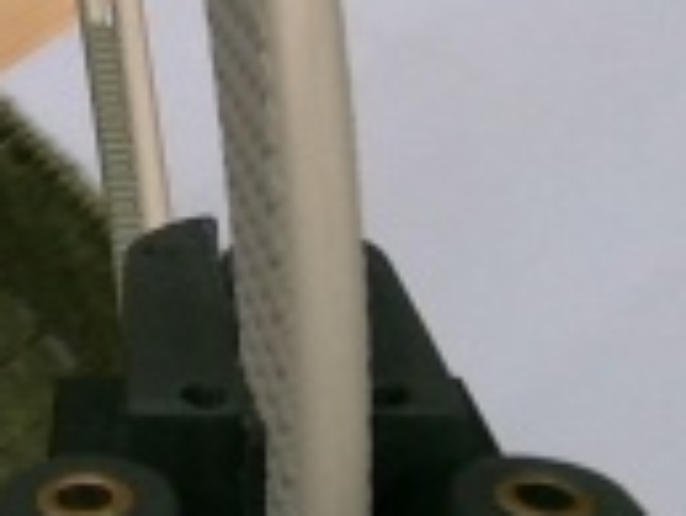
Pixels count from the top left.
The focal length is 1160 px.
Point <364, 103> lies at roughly 17.7 inches from the camera.
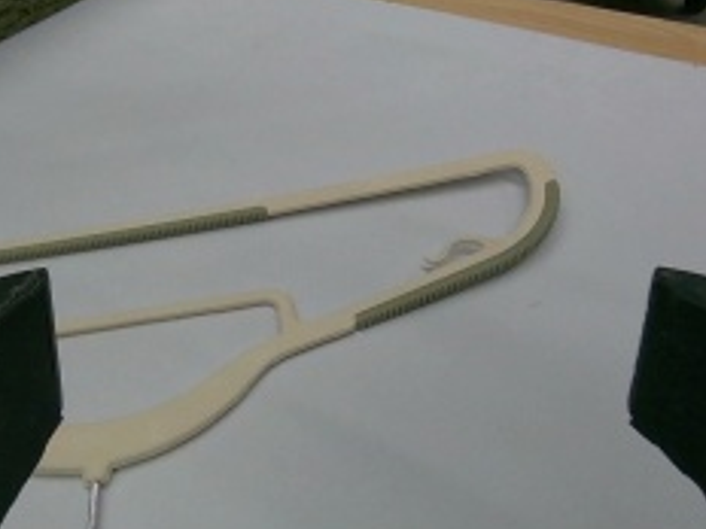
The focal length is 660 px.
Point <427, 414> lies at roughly 9.3 inches from the camera.
